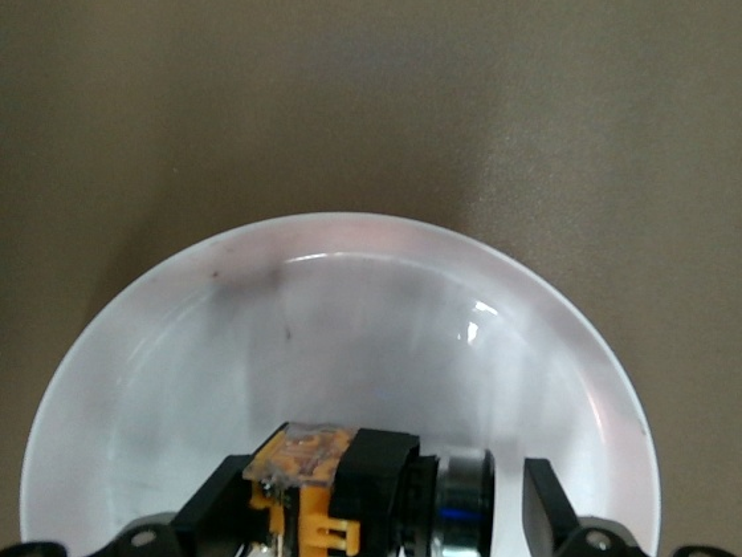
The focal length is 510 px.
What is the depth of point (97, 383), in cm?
14.7
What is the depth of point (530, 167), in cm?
15.7
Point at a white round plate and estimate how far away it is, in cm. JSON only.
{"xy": [366, 320], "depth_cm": 15.7}
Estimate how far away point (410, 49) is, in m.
0.151
